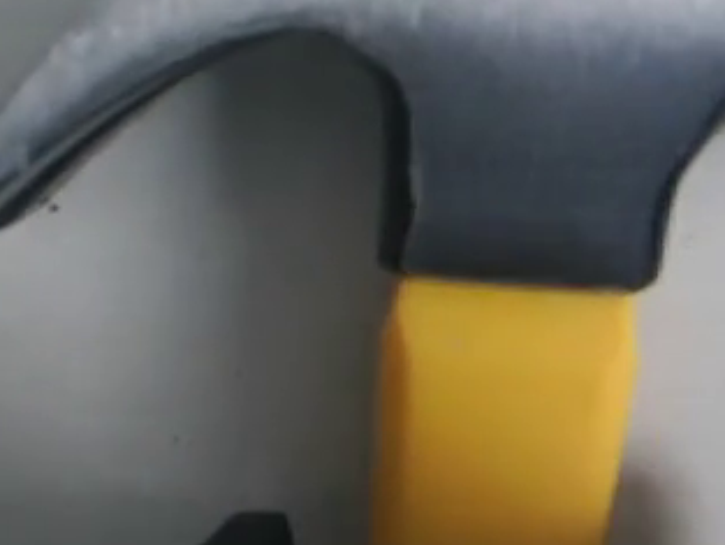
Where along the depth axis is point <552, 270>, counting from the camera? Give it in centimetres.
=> 10 centimetres.
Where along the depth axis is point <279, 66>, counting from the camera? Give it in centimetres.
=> 13 centimetres.
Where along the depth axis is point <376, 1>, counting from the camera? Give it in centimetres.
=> 10 centimetres.
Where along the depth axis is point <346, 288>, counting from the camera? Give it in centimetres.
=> 13 centimetres.
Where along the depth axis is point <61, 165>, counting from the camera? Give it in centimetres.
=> 11 centimetres.
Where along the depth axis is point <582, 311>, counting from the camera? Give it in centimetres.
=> 10 centimetres.
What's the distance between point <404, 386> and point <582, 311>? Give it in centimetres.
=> 2 centimetres.
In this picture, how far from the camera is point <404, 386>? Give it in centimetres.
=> 11 centimetres.
